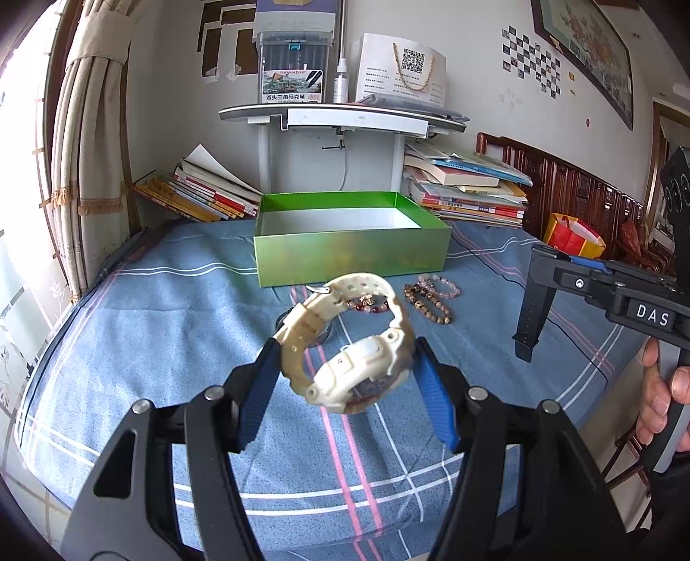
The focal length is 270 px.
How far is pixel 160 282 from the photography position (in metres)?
0.327

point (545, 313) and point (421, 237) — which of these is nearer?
point (545, 313)

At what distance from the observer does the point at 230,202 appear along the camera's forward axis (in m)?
0.517

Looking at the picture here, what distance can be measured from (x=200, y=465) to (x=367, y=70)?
0.665 metres

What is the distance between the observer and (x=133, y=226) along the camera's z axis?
421 mm

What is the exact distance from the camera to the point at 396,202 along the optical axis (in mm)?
530

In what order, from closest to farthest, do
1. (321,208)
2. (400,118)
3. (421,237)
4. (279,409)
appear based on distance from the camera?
1. (279,409)
2. (421,237)
3. (400,118)
4. (321,208)

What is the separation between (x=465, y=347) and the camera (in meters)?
0.260

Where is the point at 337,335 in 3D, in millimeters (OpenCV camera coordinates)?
(-8, 65, 272)

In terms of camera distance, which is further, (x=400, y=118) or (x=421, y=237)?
(x=400, y=118)

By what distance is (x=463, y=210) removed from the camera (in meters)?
0.585

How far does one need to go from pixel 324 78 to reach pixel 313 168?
0.267 metres

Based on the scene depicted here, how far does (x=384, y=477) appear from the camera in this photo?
14.4cm

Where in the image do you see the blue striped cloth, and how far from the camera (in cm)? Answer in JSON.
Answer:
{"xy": [173, 324], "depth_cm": 26.0}

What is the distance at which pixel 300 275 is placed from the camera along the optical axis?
13.39 inches

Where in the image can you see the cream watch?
(349, 345)

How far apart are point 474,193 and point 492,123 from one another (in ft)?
1.401

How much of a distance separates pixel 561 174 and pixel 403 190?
91.5 centimetres

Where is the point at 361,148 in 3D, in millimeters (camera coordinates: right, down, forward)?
(45, -344, 671)
